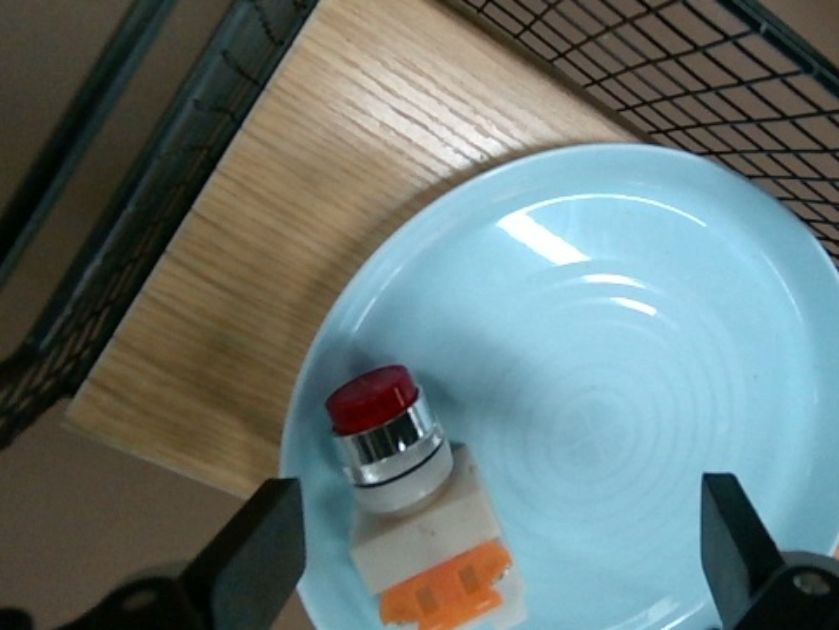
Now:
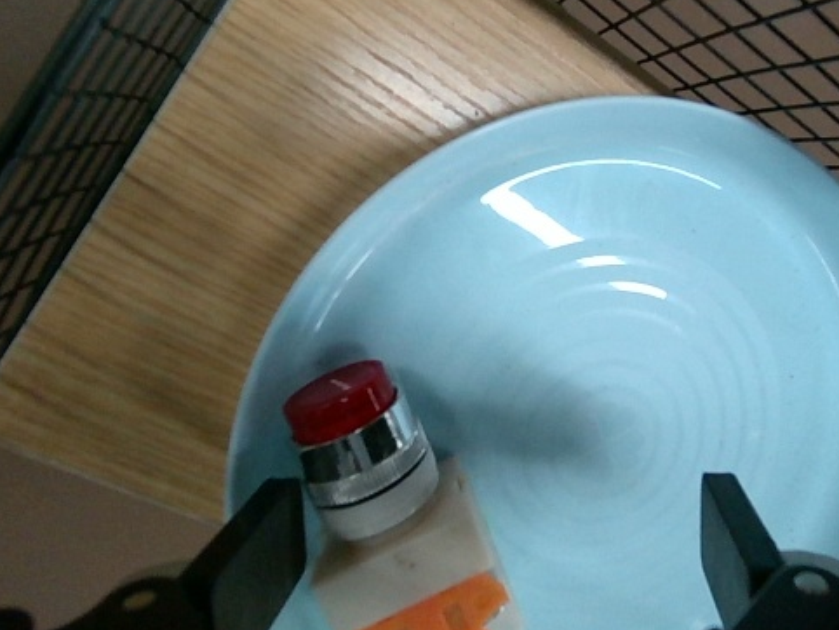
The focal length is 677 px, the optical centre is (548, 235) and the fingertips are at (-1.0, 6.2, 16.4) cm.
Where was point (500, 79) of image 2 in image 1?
[501, 127]
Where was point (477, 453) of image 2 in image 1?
[485, 443]
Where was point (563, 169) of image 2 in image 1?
[556, 203]
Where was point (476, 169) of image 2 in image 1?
[484, 204]
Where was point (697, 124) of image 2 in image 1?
[668, 164]
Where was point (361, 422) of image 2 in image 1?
[389, 416]
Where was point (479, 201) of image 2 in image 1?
[487, 229]
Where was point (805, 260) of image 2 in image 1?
[764, 278]
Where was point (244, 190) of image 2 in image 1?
[290, 225]
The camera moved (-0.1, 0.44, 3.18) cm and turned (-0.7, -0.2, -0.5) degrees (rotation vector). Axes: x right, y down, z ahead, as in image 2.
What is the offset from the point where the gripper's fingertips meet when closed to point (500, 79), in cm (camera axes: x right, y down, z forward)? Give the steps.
In image 1: (501, 127)
Lens distortion: small
With the camera's turn undone = (501, 127) rotated by (0.7, 0.2, 0.5) degrees = (504, 118)
Parallax in y = 118 - 79 = 39 px
Pixels from centre = 118 - 235 = -117 px
Depth = (focal length · move down - pixels from centre · move ahead) / parallax = (677 · 0.44 - (-117) · 3.18) / 39 = (297.88 - (-372.06)) / 39 = 669.94 / 39 = 17.2 cm
Right of the camera = (x - centre x) · depth / focal length = (500 - 548) · 17.2 / 677 = -1.2 cm
Down from the camera = (y - centre y) · depth / focal length = (79 - 235) · 17.2 / 677 = -4.0 cm
Offset = (right, down, depth) - fingertips = (-1.2, -4.0, 17.2) - (-1.0, 6.2, 16.4) = (-0.2, -10.2, 0.8) cm
Would closing now pinch that exact spot? no
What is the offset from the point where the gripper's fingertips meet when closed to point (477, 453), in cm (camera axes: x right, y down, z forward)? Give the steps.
In image 1: (485, 443)
Lens distortion: small
With the camera's turn undone = (485, 443) rotated by (0.7, 0.2, 0.5) degrees = (486, 433)
Parallax in y = 433 - 453 = -20 px
Pixels from centre = 433 - 235 = 198 px
Depth = (focal length · move down - pixels from centre · move ahead) / parallax = (677 · 0.44 - 198 · 3.18) / (-20) = (297.88 - 629.64) / (-20) = -331.76 / (-20) = 16.6 cm
Right of the camera = (x - centre x) · depth / focal length = (477 - 548) · 16.6 / 677 = -1.7 cm
Down from the camera = (y - centre y) · depth / focal length = (453 - 235) · 16.6 / 677 = 5.3 cm
Offset = (right, down, depth) - fingertips = (-1.7, 5.3, 16.6) - (-1.0, 6.2, 16.4) = (-0.7, -0.9, 0.2) cm
Would closing now pinch that exact spot? yes
